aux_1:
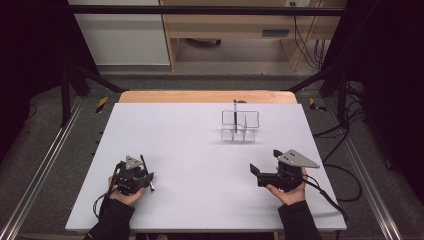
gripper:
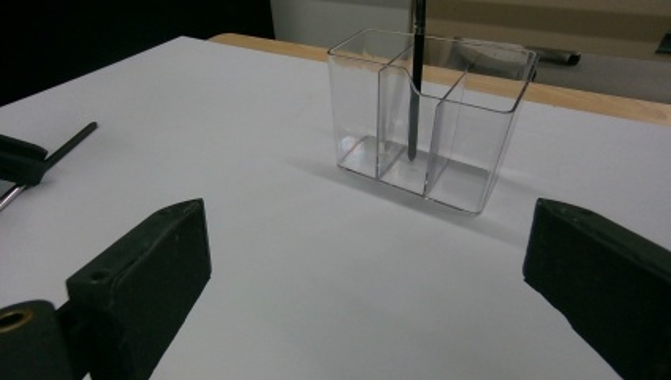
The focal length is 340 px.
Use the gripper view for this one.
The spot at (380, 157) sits 26.9 cm from the camera.
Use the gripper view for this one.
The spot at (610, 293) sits 6.9 cm from the camera.
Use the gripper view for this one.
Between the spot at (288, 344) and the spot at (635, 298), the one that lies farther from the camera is the spot at (288, 344).
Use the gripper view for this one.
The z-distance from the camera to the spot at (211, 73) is 48.4 cm.
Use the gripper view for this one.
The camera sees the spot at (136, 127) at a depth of 38.2 cm.
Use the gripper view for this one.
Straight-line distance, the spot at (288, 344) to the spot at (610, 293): 15.9 cm.
